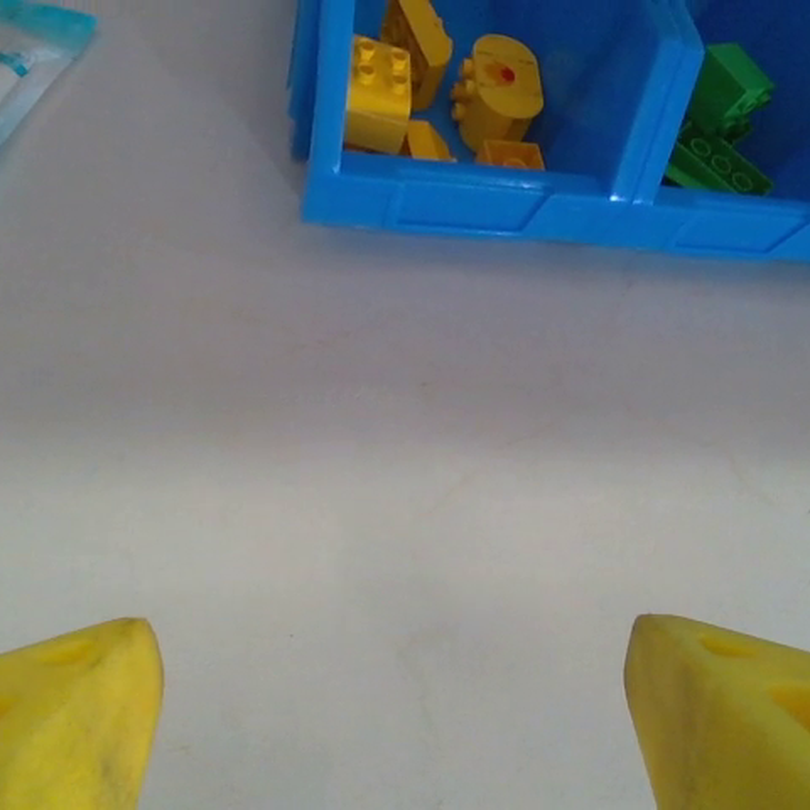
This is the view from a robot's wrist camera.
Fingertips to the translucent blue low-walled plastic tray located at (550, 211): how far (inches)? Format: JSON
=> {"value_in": 10.3}
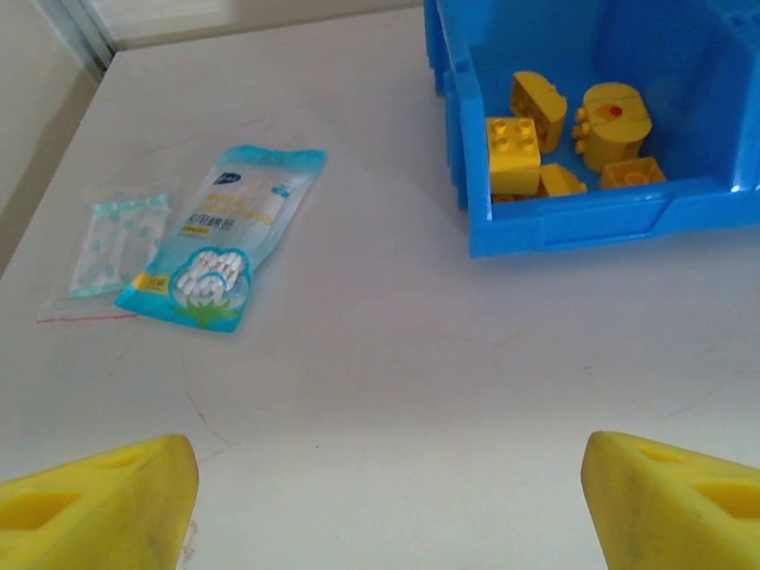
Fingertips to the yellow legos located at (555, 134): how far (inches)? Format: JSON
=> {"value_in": 12.3}
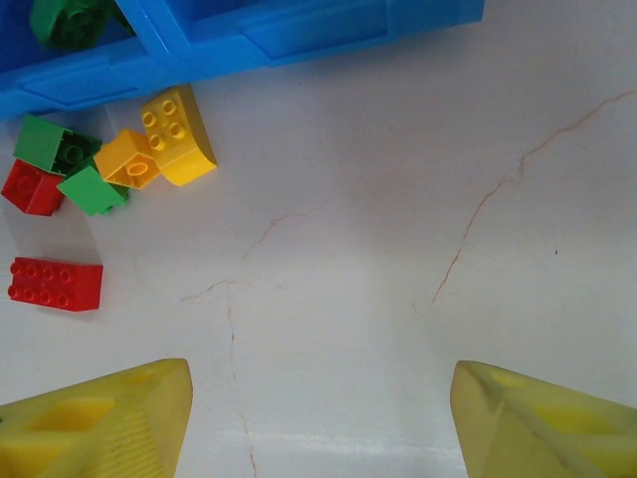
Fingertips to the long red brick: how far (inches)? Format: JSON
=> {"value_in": 9.8}
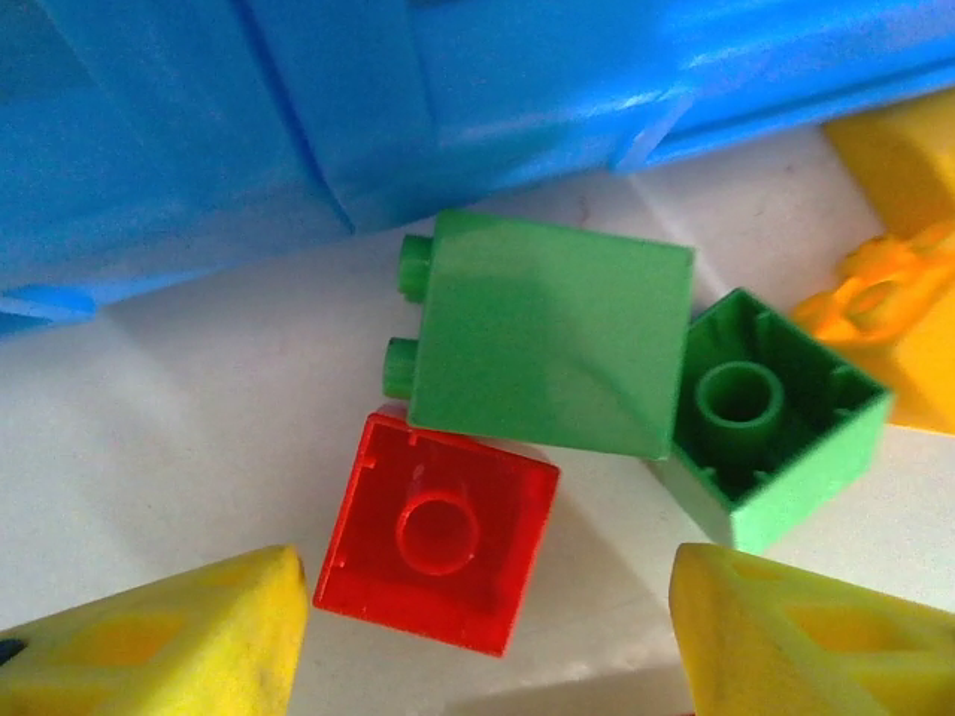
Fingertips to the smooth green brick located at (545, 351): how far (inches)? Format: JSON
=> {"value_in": 1.5}
